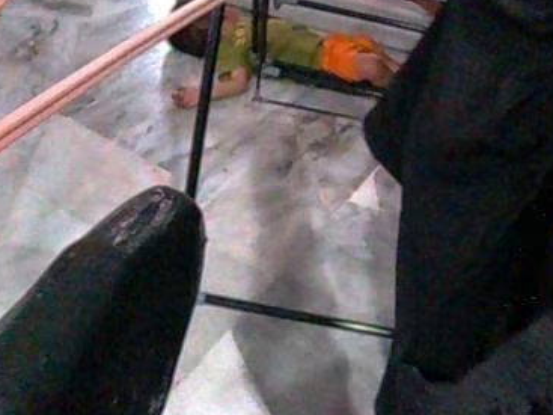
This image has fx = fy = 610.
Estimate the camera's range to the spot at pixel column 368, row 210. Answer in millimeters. Roughly 1084 millimeters from the viewpoint.
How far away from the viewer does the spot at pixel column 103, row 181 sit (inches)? Estimated at 42.3 inches.
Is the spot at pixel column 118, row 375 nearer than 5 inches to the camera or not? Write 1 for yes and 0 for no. 1
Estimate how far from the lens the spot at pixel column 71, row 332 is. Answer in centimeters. That's 6.8 centimeters.
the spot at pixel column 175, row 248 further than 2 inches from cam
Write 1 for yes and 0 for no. 1
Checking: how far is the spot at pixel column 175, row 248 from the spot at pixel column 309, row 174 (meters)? Estimated: 1.060 meters.
